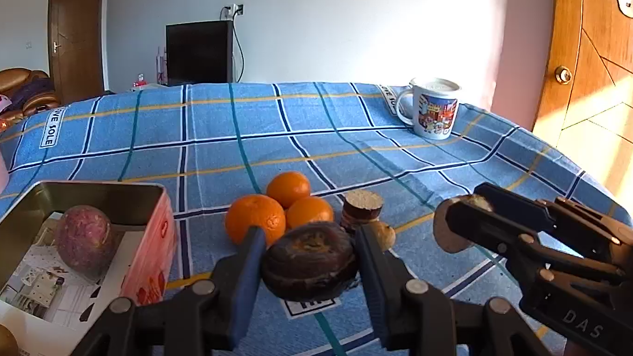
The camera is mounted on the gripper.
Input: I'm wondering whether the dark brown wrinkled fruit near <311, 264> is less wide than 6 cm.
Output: Yes.
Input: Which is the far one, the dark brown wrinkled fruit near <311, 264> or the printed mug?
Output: The printed mug.
